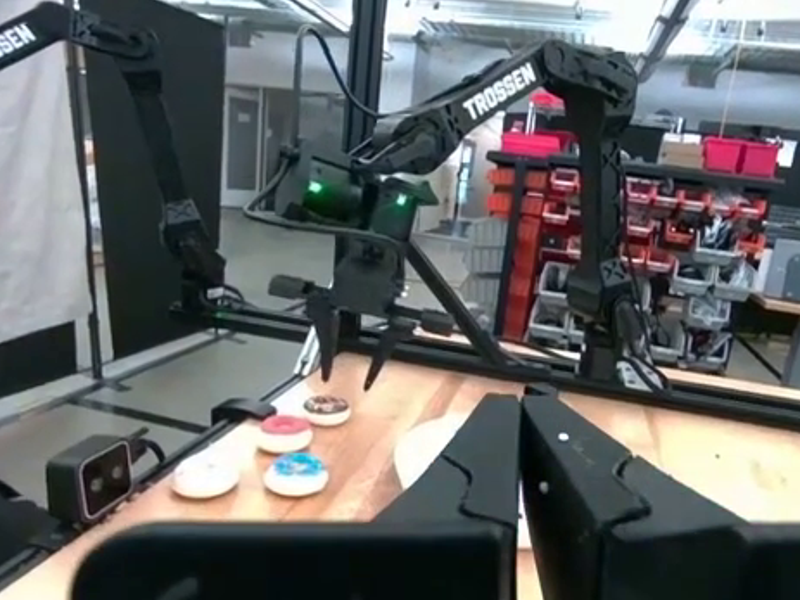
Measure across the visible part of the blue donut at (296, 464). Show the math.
Actual size ≈ 4.1 cm
Edges: (272, 465), (323, 465)
Size in pixels = 323 - 272 = 51 px
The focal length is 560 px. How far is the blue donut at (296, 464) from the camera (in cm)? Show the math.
Depth = focal length · actual size / size in pixels = 560 · 4.1 / 51 = 45.0 cm
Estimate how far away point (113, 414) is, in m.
2.170
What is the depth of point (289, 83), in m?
4.473
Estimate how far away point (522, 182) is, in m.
2.488
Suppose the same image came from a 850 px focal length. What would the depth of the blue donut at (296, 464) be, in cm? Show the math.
Depth = focal length · actual size / size in pixels = 850 · 4.1 / 51 = 68.3 cm
